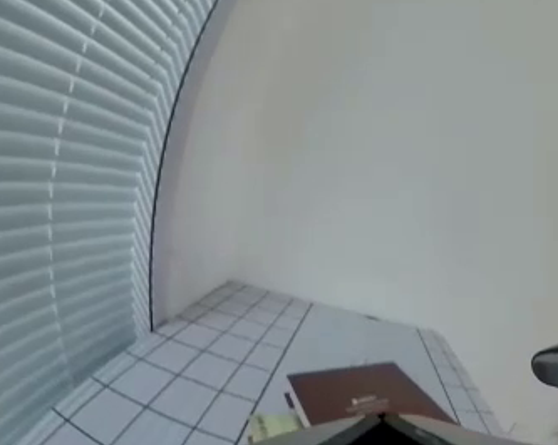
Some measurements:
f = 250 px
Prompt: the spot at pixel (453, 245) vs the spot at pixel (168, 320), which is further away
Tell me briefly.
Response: Farther: the spot at pixel (453, 245)

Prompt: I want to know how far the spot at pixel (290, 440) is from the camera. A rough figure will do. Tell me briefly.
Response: 7 centimeters from the camera.

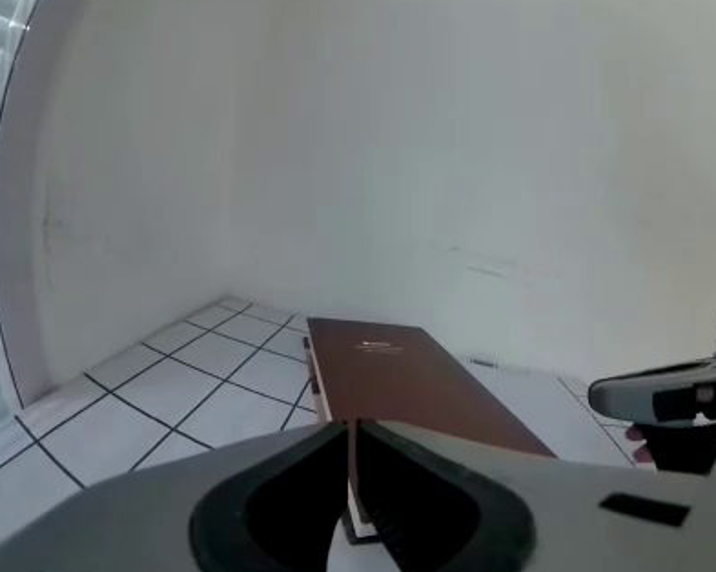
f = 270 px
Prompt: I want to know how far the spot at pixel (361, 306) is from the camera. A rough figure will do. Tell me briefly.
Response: 37 centimeters from the camera.

